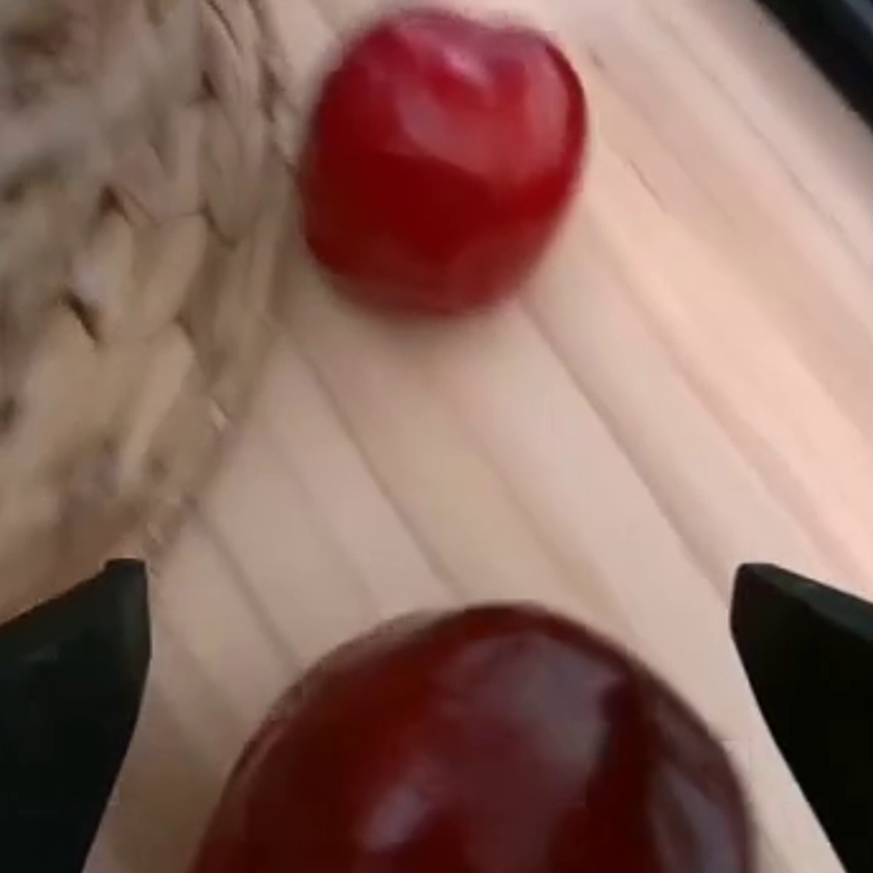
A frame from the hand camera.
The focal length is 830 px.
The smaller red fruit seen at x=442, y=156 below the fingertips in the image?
No

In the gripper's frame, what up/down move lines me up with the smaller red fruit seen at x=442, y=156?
5cm up

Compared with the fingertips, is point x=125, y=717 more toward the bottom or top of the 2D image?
Bottom

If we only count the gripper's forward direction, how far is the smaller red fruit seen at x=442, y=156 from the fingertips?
About 7cm

